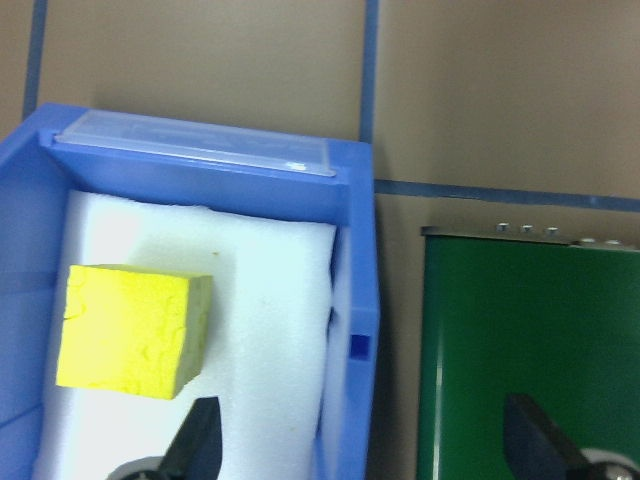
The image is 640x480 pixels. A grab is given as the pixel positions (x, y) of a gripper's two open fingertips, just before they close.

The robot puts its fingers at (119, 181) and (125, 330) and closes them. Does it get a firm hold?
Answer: No

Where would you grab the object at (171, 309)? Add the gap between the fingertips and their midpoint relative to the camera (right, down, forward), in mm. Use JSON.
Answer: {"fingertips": [[138, 401], [150, 246]], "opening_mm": 87, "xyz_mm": [-100, 47, 259]}

